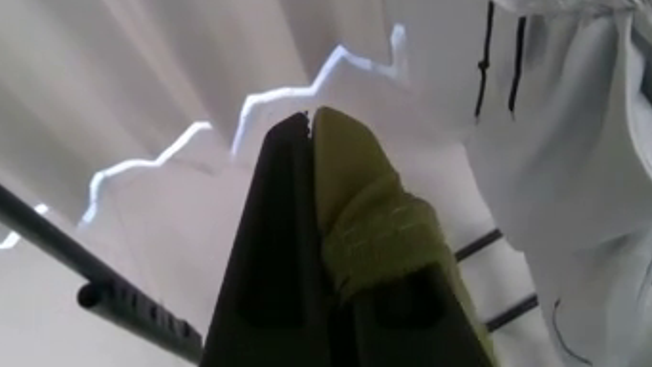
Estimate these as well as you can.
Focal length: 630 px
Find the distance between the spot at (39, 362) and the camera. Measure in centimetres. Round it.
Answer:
Around 131 cm.
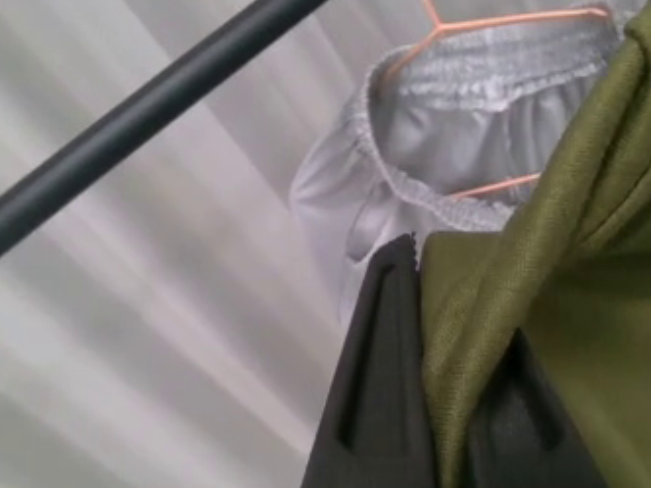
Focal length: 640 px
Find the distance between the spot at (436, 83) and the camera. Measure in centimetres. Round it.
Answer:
Around 47 cm.
